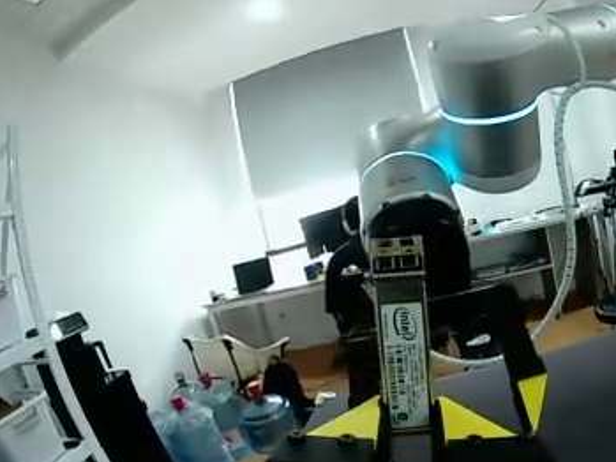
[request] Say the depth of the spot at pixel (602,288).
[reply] approximately 6.6 ft
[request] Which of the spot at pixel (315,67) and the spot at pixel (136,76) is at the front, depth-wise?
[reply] the spot at pixel (136,76)
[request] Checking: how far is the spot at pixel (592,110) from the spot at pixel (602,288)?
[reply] approximately 4.8 ft
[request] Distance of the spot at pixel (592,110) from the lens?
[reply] approximately 7.3 ft
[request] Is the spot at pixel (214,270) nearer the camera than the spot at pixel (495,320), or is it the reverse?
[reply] the spot at pixel (495,320)
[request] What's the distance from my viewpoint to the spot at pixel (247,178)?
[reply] approximately 10.9 ft
